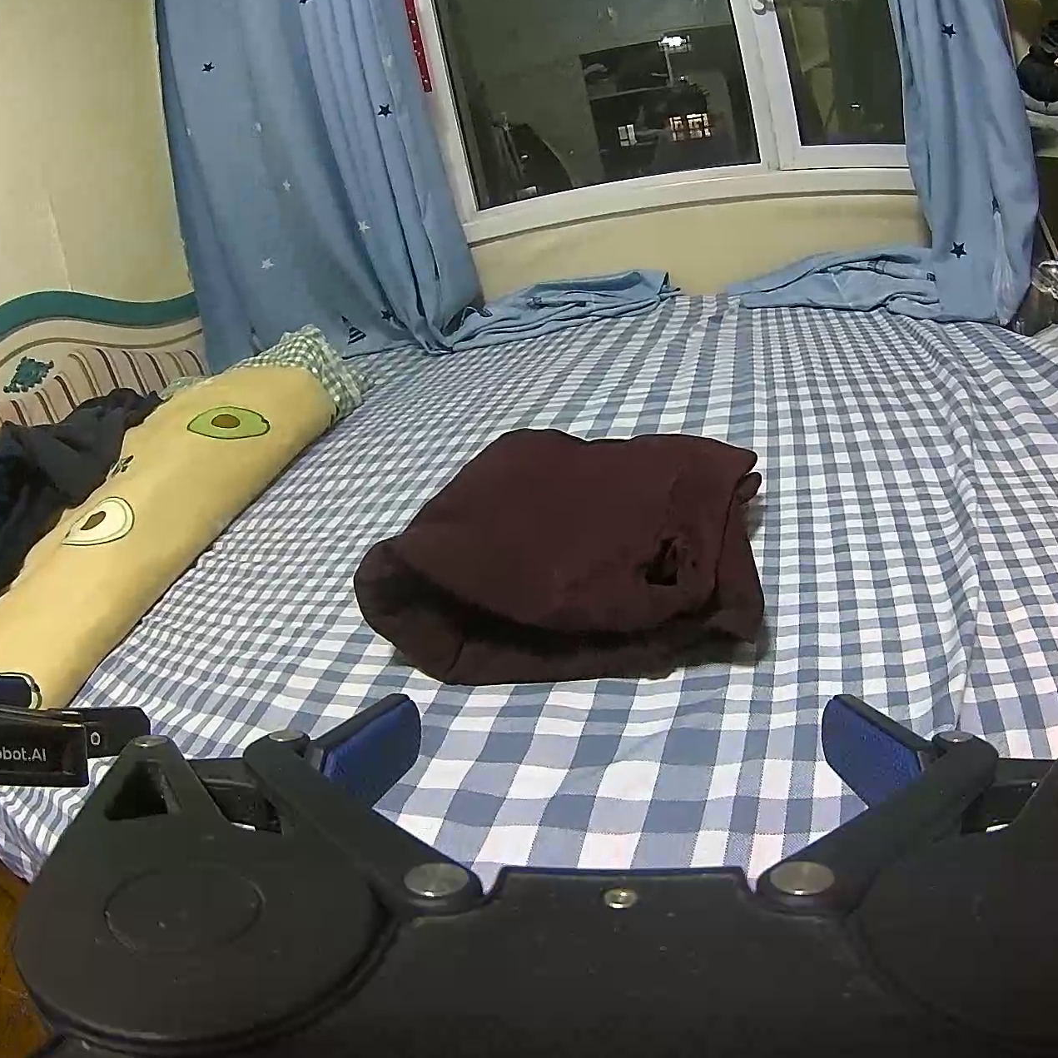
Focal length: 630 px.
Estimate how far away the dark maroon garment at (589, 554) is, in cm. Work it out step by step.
Physical span: about 28.1 cm
Endpoints: (363, 559), (751, 551)
Span in pixels = sqrt((751 - 363)^2 + (559 - 551)^2) = 388 px
Depth = focal length * physical span / span in pixels = 630 * 28.1 / 388 = 45.6 cm
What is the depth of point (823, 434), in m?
0.679
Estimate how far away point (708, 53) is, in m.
1.163
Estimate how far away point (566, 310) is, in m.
1.353
